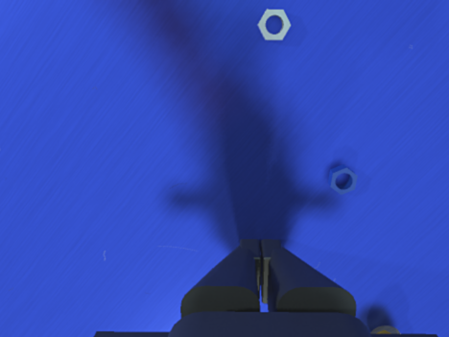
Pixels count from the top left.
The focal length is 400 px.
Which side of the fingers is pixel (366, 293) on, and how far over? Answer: Right by 47 millimeters
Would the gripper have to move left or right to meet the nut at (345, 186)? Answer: Right
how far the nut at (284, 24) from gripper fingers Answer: 91 millimeters
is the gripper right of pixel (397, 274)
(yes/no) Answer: No
